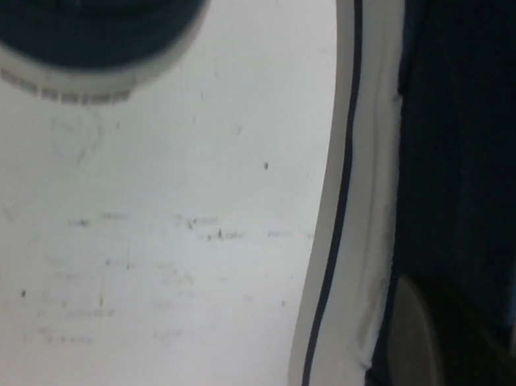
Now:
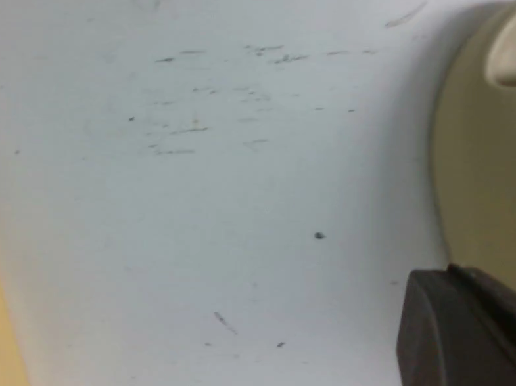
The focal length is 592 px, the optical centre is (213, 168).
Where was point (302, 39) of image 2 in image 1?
[239, 217]
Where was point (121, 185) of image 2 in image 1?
[0, 370]
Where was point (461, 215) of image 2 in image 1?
out of view
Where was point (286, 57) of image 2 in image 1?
[219, 235]
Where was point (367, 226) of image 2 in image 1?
out of view
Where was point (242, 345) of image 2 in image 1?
out of view
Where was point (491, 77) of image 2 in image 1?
hidden
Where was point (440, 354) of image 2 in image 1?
on the gripper
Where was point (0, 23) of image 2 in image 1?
out of view
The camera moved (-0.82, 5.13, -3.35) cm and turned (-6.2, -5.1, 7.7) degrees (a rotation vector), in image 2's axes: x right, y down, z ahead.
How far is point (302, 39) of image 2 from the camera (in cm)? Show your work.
Same point in image 1: (239, 217)
Lens distortion: small
With the camera's turn undone = (239, 217) rotated by (6.2, 5.1, -7.7) degrees = (294, 146)
Disparity in y = 146 - 39 = 107 px
Pixels from centre = 146 - 168 = -22 px
Depth = (focal length * move down - pixels from centre * move ahead) / disparity = (592 * 5.13 - (-22) * (-3.35)) / 107 = (3036.96 - 73.7) / 107 = 2963.26 / 107 = 27.7 cm
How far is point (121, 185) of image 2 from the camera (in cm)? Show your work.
Same point in image 1: (0, 370)
Lens distortion: small
With the camera's turn undone = (0, 370) rotated by (6.2, 5.1, -7.7) degrees = (86, 318)
Disparity in y = 318 - 185 = 133 px
Pixels from centre = 318 - 168 = 150 px
Depth = (focal length * move down - pixels from centre * move ahead) / disparity = (592 * 5.13 - 150 * (-3.35)) / 133 = (3036.96 - (-502.5)) / 133 = 3539.46 / 133 = 26.6 cm
